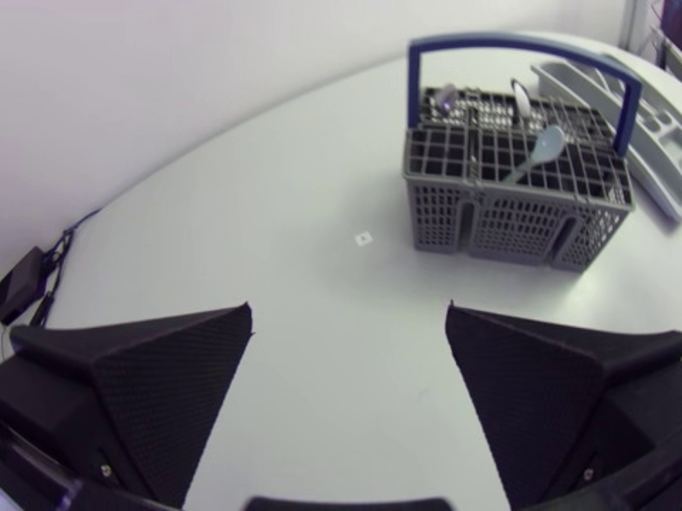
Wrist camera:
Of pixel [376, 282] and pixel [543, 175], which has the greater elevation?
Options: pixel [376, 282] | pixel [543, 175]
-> pixel [543, 175]
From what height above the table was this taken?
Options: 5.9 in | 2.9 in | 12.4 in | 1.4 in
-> 12.4 in
